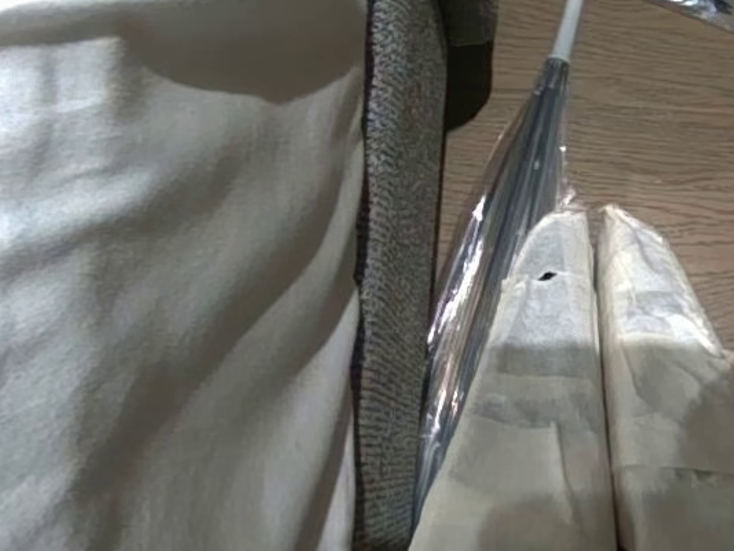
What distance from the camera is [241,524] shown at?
0.785 feet

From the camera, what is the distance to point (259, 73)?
23.3cm

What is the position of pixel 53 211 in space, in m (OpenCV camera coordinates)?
(-0.052, -0.011, 0.160)

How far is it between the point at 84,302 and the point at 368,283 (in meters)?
0.21

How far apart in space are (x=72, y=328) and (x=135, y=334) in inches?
0.66

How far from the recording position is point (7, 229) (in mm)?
155

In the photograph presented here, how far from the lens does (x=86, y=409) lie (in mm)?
168

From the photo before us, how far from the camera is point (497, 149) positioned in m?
0.70

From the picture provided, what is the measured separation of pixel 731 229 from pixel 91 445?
59.7 cm

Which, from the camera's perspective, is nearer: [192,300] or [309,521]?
[192,300]

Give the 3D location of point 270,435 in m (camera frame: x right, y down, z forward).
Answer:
(-0.026, 0.045, 0.259)

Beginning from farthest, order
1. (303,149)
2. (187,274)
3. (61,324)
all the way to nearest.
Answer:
(303,149) → (187,274) → (61,324)

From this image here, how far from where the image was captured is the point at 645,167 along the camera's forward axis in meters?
0.68

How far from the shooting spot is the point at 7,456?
15.7cm

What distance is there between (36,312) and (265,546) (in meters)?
0.12

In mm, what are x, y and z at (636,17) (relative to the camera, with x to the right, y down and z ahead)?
(218, -209, 704)

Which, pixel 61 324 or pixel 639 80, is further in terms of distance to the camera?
pixel 639 80

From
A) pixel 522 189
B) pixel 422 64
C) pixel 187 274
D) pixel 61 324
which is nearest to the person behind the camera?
pixel 61 324

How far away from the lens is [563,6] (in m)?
0.71

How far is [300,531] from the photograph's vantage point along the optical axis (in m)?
0.28

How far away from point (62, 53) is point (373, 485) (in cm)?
26.0

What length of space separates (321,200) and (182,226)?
3.67 inches
